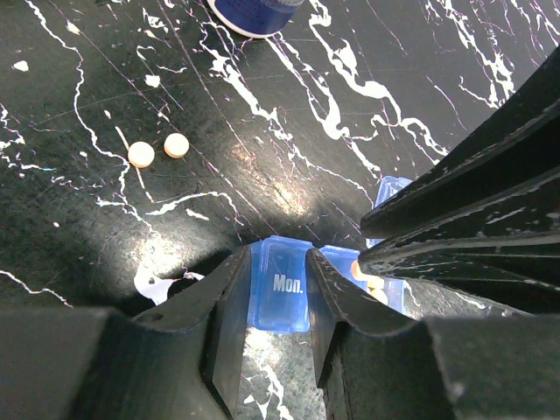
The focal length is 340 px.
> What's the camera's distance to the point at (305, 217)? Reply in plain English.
Looking through the camera, the point at (305, 217) is about 182 mm away.
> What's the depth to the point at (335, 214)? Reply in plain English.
The point at (335, 214) has a depth from the camera of 192 mm.
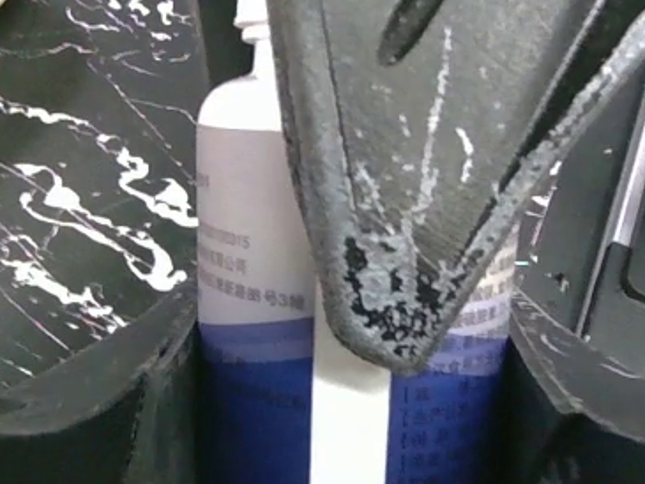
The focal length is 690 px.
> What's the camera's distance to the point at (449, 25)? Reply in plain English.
Looking through the camera, the point at (449, 25) is about 72 mm away.
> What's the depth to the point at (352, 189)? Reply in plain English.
The point at (352, 189) has a depth from the camera of 72 mm.
